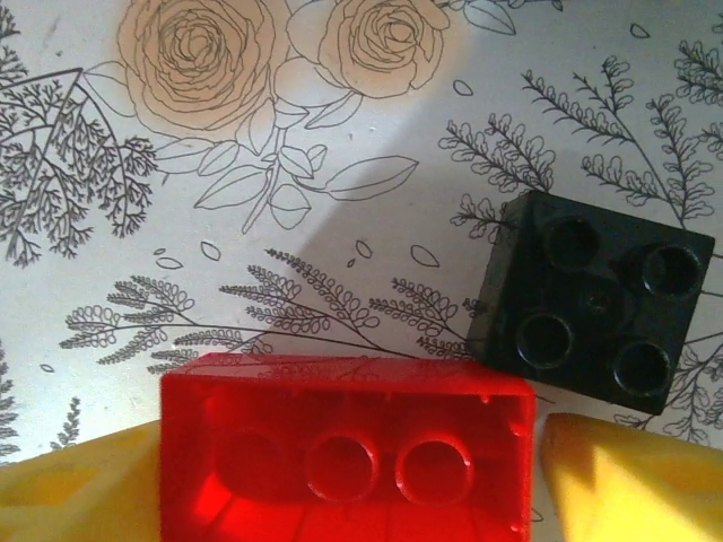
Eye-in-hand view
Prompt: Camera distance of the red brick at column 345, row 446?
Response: About 8 cm

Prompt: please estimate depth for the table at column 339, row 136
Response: About 10 cm

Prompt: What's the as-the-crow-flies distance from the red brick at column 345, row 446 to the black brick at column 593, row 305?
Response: About 5 cm

